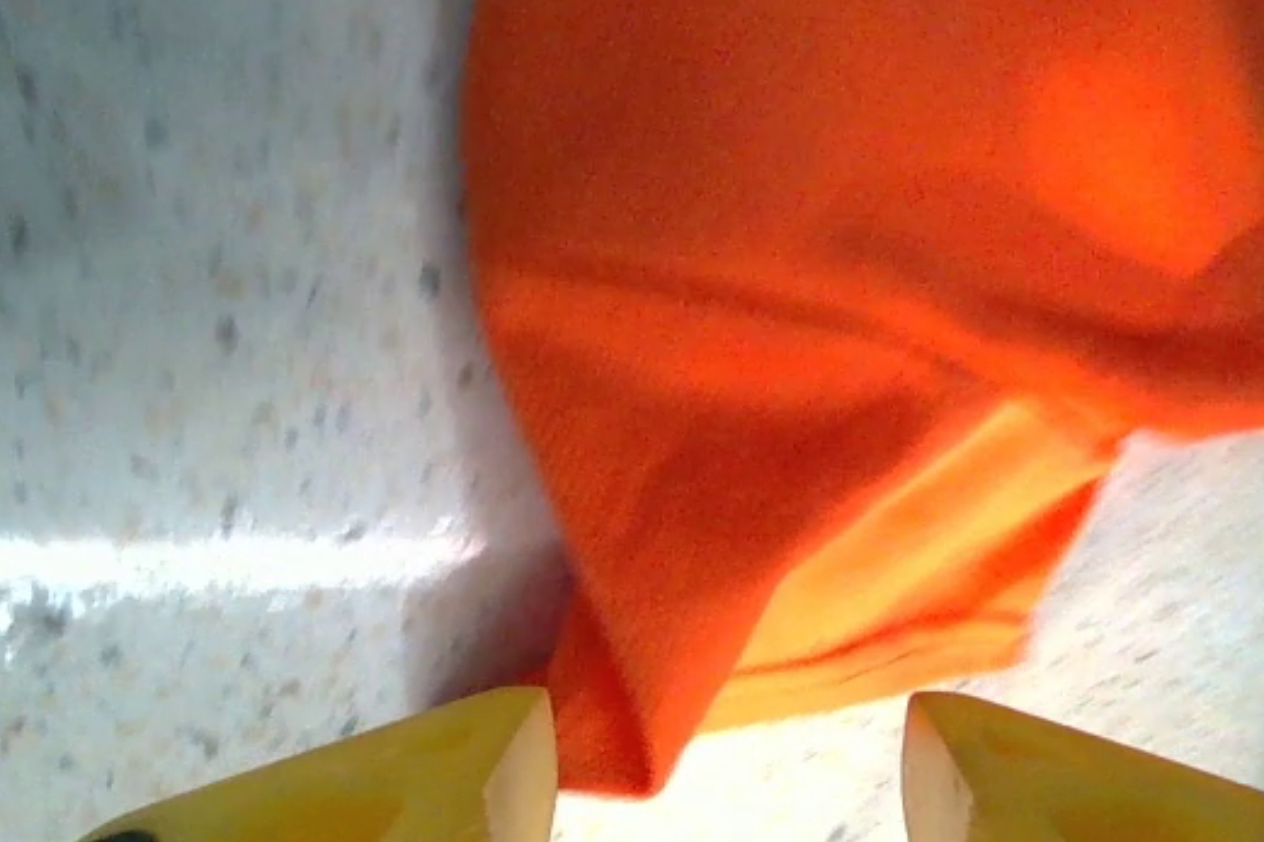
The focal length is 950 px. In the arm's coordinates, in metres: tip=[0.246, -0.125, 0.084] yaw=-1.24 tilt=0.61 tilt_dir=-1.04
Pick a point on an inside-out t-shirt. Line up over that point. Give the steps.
Inside-out t-shirt: pixel (906, 251)
Where the gripper would land: (468, 478)
Gap right in the image ≈ 0.073 m
Gap up in the image ≈ 0.031 m
Image right, in the arm's axes = (cos(yaw), sin(yaw)) = (cos(-1.24), sin(-1.24)) = (0.325, -0.946)
Image up, in the arm's axes = (-sin(yaw), cos(yaw)) = (0.946, 0.325)
Move = gap right * image right + gap up * image up = 0.073 * (0.325, -0.946) + 0.031 * (0.946, 0.325) = (0.053, -0.059) m
Target = tip + move = (0.246, -0.125) + (0.053, -0.059) = (0.299, -0.184) m
Distance to move = sqrt(0.053^2 + (-0.059)^2) = 0.079 m
Lined up before the move (within 0.02 m)? 0.079 >= 0.02, so no
